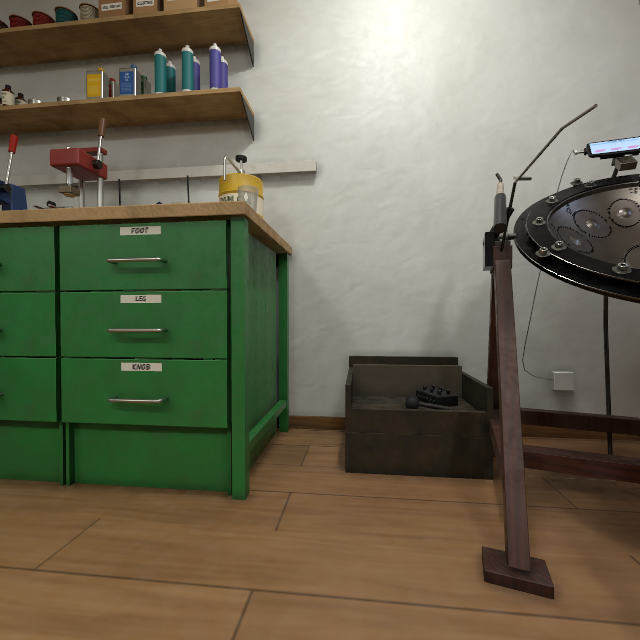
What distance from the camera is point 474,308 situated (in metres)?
1.564

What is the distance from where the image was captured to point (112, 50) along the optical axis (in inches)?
67.02

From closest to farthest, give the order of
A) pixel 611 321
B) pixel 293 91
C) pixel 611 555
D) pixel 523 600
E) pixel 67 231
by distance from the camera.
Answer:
pixel 523 600
pixel 611 555
pixel 67 231
pixel 611 321
pixel 293 91

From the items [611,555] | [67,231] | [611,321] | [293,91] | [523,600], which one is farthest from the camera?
[293,91]

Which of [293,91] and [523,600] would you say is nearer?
[523,600]

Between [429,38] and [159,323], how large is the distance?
1.689 m

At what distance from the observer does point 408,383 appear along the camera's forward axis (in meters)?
1.437

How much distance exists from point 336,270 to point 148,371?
0.918 m

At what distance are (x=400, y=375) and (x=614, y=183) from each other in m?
0.947

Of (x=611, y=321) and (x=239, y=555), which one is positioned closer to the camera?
(x=239, y=555)

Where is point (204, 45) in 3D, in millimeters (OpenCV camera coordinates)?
(-553, -1315, 1672)

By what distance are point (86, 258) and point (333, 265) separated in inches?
37.96

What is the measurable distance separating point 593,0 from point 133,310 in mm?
2228

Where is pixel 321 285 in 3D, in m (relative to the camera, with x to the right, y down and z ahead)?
(0.007, -0.162, 1.642)

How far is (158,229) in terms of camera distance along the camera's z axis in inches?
40.70

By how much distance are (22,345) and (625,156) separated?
6.507 ft

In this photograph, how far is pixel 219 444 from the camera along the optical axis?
1061 millimetres

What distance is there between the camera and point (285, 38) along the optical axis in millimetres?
1646

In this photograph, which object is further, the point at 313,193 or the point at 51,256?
the point at 313,193

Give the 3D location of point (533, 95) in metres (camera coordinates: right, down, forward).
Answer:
(0.932, -0.980, 1.524)

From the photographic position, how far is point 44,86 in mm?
1793

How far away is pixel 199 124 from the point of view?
5.578 ft

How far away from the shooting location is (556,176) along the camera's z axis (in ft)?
4.978
